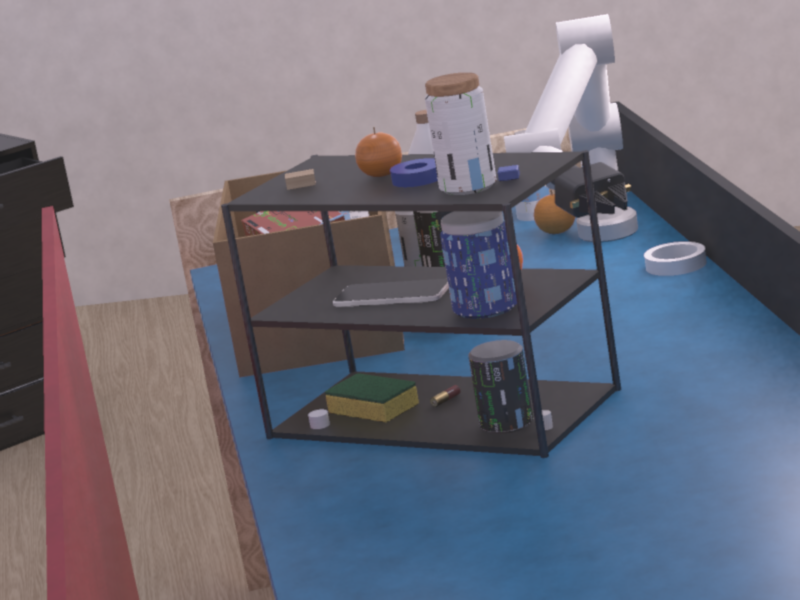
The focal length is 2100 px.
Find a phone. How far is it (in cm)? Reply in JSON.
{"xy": [391, 293], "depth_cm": 291.7}
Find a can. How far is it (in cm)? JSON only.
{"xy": [500, 386], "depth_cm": 281.1}
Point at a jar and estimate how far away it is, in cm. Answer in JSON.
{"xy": [460, 133], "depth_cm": 270.0}
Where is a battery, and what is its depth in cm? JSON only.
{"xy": [445, 396], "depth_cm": 297.8}
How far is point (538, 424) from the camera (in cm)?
274.3
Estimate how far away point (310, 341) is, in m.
3.244
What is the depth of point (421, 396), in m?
3.023
